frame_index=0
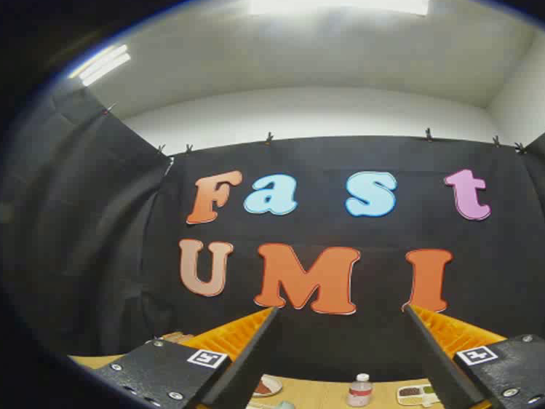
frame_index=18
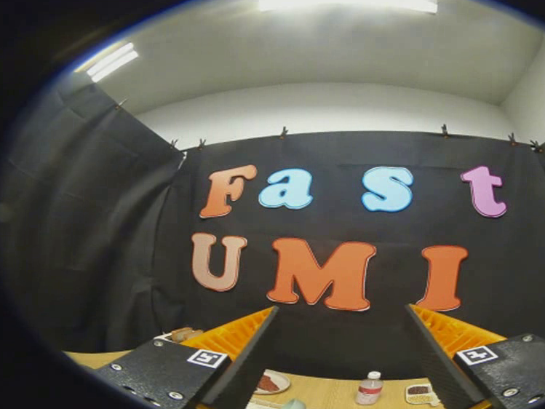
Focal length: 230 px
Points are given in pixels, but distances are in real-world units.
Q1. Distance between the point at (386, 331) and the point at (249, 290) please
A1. about 0.512 m

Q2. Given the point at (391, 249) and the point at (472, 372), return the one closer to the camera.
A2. the point at (472, 372)

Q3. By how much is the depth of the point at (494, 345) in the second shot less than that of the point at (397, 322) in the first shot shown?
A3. 0.507 m

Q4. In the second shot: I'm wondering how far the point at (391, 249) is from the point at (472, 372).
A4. about 0.685 m

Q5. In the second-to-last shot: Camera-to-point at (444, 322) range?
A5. about 0.082 m

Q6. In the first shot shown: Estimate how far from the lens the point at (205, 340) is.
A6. about 0.098 m

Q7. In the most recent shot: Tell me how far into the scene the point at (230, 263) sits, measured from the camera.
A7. about 0.879 m

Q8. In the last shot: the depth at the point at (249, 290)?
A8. about 0.812 m

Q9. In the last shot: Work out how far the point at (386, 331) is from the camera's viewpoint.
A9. about 0.568 m

